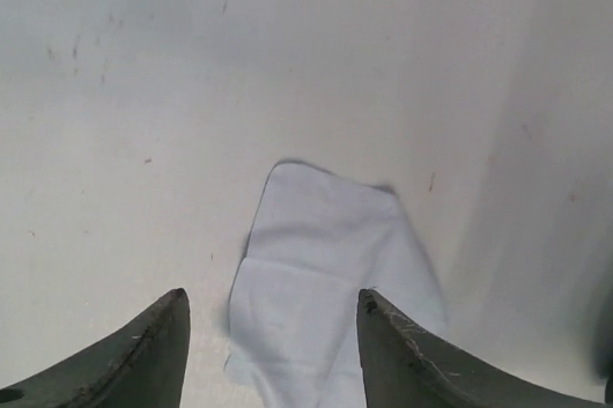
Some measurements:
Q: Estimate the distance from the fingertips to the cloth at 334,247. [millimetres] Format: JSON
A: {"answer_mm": 125}
